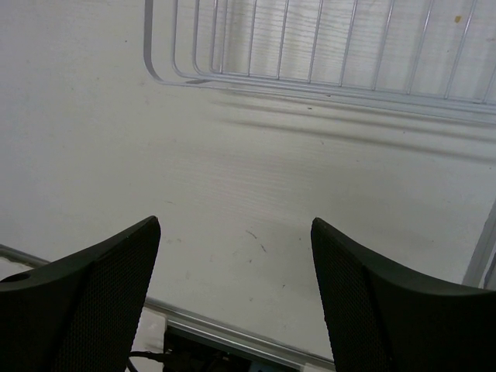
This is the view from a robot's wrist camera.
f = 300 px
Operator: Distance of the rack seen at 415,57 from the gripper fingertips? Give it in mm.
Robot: About 248 millimeters.
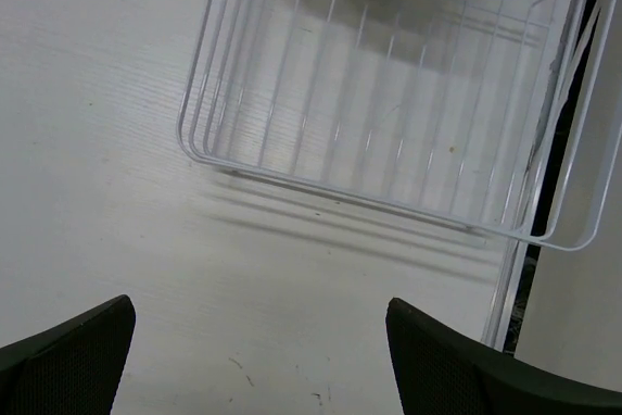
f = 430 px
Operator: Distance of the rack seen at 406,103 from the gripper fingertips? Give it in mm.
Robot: About 333 millimeters.
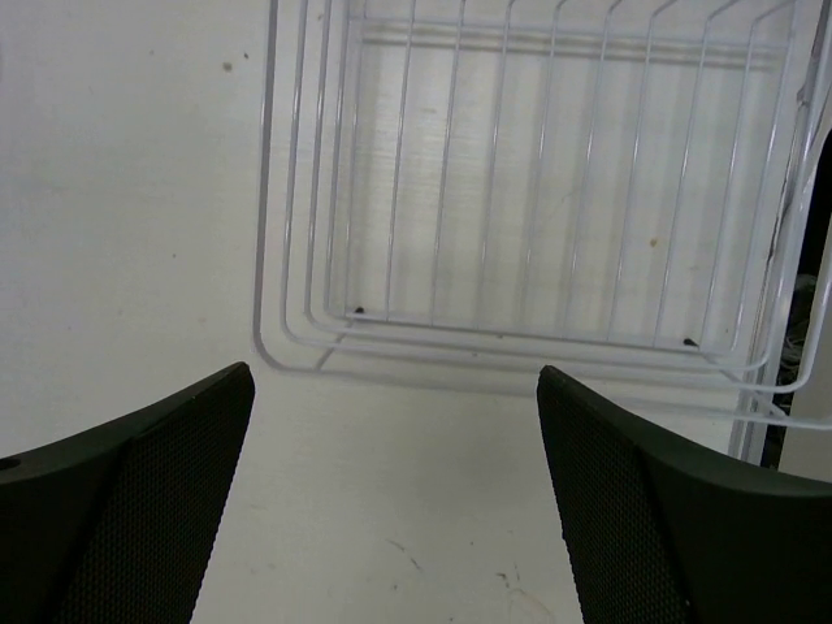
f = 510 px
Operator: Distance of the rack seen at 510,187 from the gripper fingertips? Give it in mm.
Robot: About 241 millimeters.
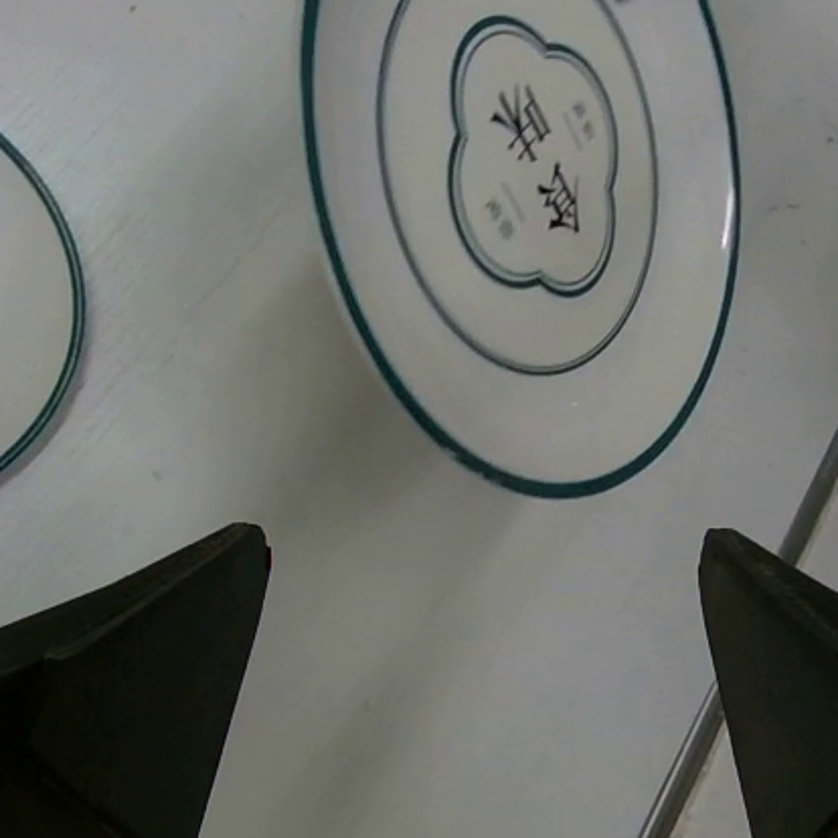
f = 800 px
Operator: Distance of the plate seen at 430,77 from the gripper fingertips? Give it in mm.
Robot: About 120 millimeters.
